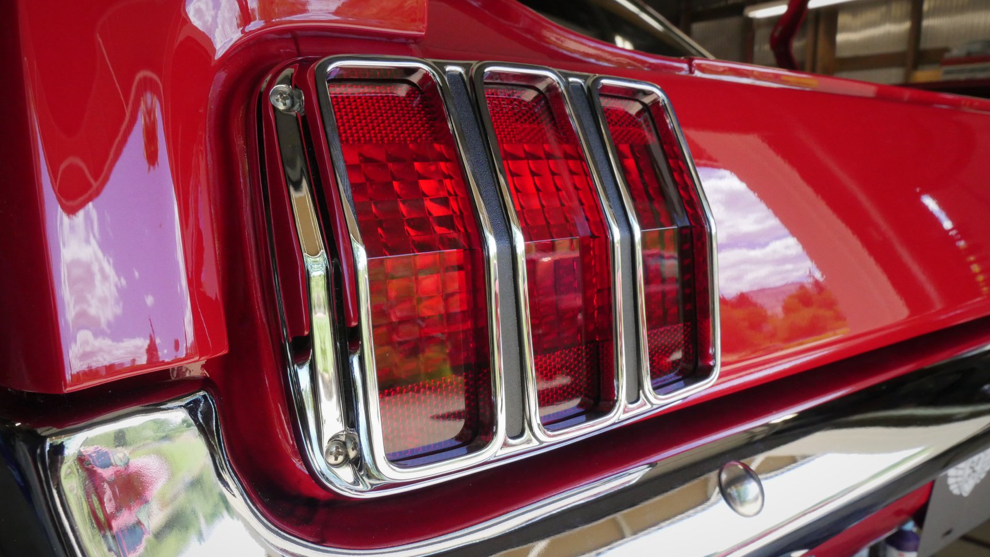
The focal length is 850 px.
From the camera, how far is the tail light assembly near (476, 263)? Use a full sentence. The distance between the lens and the tail light assembly near (476, 263) is 338 mm.
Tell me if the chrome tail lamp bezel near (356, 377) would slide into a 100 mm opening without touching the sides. nope
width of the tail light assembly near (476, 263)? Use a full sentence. Width-wise, the tail light assembly near (476, 263) comes in at 179 mm.
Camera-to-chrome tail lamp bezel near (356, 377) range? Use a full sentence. The chrome tail lamp bezel near (356, 377) has a depth from the camera of 317 mm.
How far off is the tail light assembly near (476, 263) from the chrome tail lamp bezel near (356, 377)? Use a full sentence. As the crow flies, the chrome tail lamp bezel near (356, 377) to the tail light assembly near (476, 263) is 65 mm.
